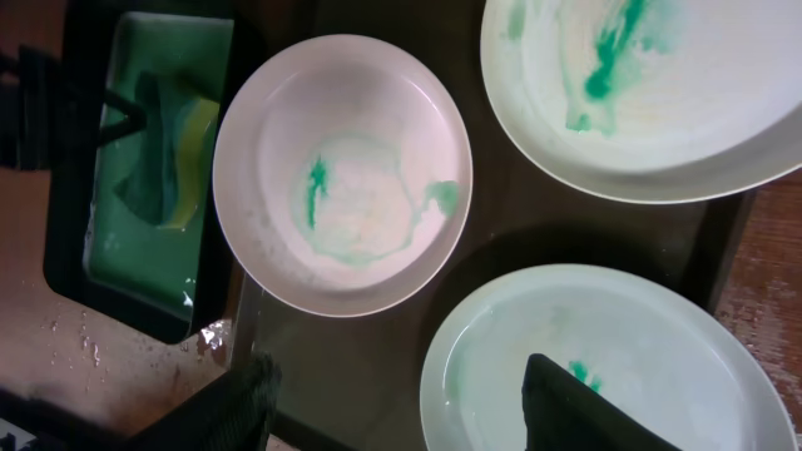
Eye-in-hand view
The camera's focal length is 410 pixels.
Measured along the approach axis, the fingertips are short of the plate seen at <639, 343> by 10.7 cm.
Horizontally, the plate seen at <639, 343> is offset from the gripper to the right.
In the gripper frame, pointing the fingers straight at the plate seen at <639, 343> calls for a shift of 13.5 cm to the right and 8.4 cm down.
